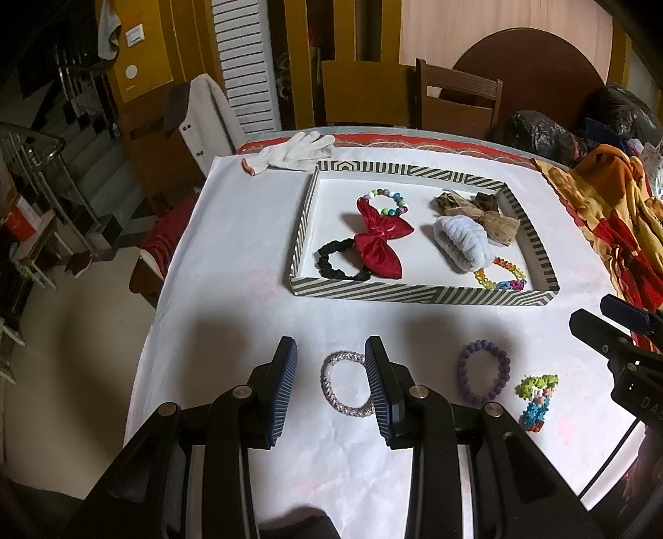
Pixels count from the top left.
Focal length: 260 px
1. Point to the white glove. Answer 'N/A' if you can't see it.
column 292, row 151
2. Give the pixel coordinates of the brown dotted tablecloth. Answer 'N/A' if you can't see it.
N/A
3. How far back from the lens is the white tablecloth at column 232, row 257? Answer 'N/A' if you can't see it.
31.3 cm.
